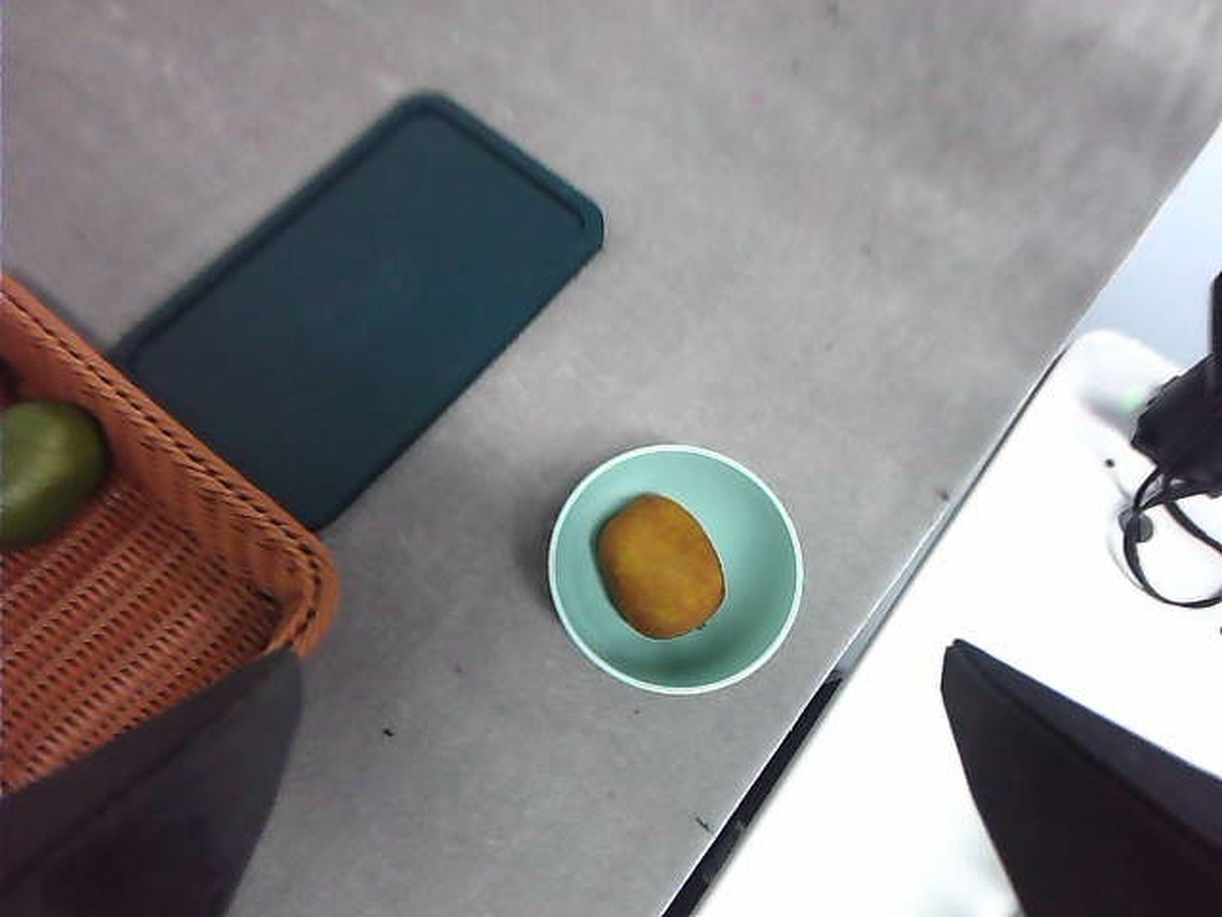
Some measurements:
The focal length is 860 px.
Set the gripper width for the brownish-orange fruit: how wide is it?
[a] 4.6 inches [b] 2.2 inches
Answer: [b]
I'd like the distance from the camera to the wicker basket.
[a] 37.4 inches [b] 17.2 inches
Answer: [b]
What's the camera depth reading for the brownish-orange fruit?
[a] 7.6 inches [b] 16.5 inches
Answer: [b]
